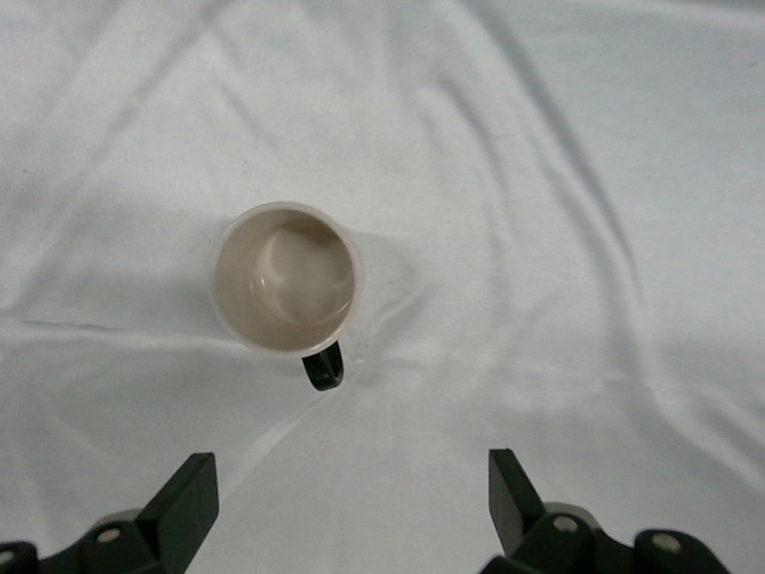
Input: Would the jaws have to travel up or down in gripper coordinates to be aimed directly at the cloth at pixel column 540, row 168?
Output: For pointing at the cloth at pixel column 540, row 168, the required vertical shift in the end effector's frame is up.
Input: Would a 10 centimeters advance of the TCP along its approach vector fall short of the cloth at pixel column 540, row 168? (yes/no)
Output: yes
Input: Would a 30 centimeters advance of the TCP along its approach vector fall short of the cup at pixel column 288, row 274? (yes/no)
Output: no
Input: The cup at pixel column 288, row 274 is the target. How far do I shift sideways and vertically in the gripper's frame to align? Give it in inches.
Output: To center the cup at pixel column 288, row 274 on the tool axis, the gripper moves 2.4 inches to the left and 1.9 inches up.
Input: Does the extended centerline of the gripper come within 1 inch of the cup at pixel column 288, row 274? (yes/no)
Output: no
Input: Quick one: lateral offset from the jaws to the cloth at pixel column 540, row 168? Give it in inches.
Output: 5.2 inches to the right to line up with the cloth at pixel column 540, row 168.
